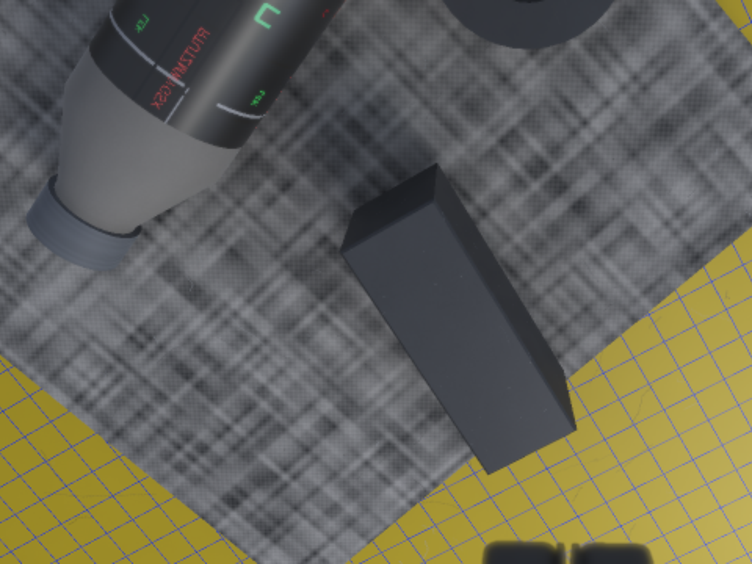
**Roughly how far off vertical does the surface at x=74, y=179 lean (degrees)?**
approx. 56°

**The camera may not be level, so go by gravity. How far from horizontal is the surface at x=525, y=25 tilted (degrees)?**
approx. 0°

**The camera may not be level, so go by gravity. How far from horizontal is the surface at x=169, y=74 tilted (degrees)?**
approx. 1°

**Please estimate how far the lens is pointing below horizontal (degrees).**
approx. 69°

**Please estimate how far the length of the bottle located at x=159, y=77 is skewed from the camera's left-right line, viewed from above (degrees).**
approx. 54°

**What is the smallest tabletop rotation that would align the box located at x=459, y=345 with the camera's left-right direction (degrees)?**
approx. 58°

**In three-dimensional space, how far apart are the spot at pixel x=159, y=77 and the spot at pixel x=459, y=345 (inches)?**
approx. 4 inches

